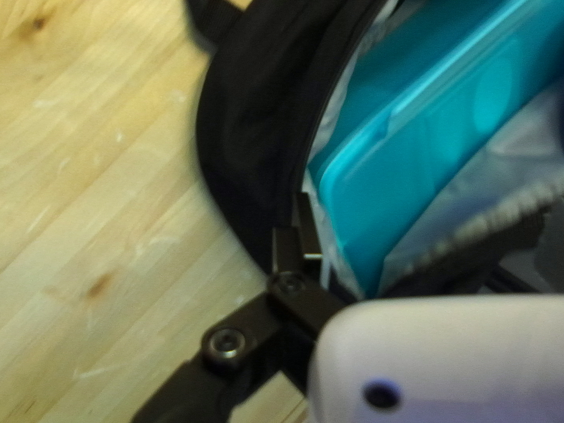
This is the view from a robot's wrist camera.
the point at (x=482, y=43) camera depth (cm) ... 24.8
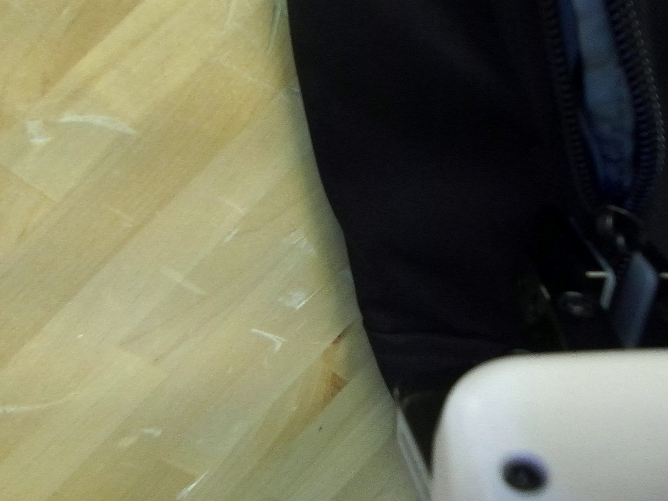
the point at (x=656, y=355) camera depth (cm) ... 8.8
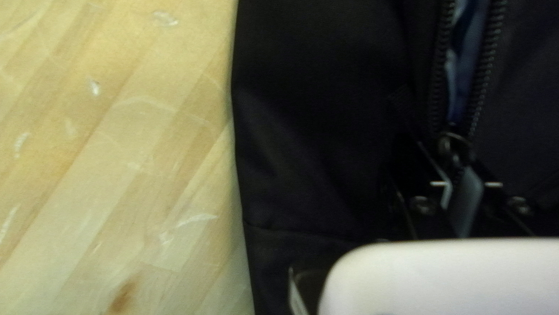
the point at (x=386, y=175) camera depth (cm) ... 15.7
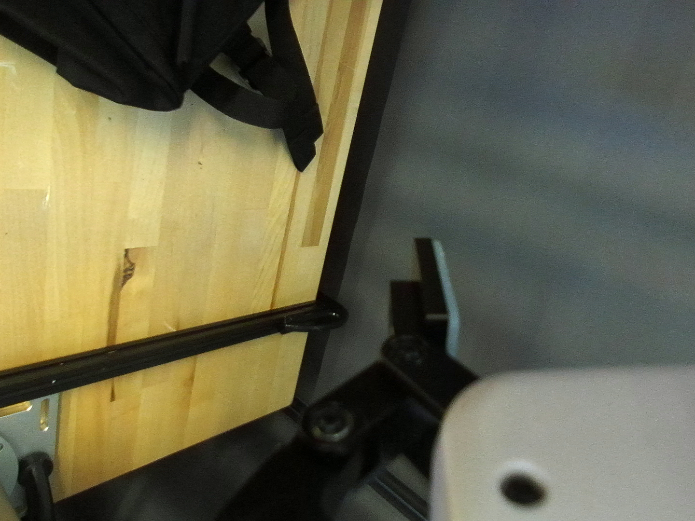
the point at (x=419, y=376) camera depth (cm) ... 10.5
